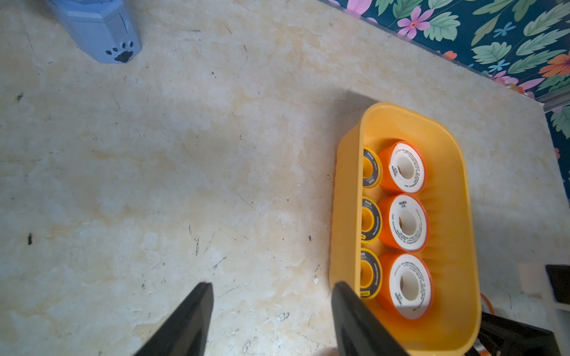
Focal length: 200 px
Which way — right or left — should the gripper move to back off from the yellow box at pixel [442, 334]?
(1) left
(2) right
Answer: 1
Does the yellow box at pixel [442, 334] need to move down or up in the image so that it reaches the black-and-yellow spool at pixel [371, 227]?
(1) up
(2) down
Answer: 1
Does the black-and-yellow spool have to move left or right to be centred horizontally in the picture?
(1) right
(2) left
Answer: 2
